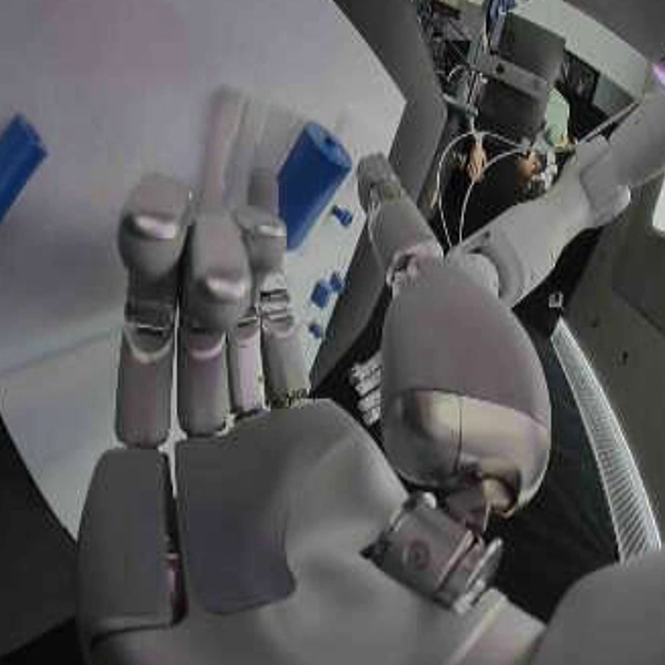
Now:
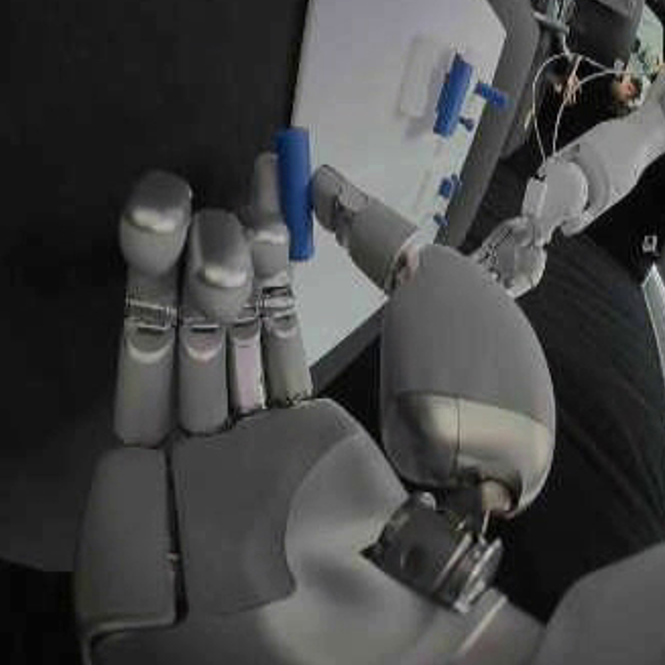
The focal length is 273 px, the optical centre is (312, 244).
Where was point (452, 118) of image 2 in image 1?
[303, 219]
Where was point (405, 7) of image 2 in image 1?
[209, 46]
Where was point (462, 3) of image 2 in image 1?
[334, 55]
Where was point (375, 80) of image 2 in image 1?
[146, 167]
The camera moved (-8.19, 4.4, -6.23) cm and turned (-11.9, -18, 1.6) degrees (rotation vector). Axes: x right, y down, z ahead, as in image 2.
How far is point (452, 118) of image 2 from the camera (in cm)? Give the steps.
Match in image 1: (303, 219)
Lens distortion: too large to triangulate
Depth by eye ≈ 22.0 cm
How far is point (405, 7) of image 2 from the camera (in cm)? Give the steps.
Match in image 1: (209, 46)
Lens distortion: too large to triangulate
Depth by eye ≈ 15.9 cm
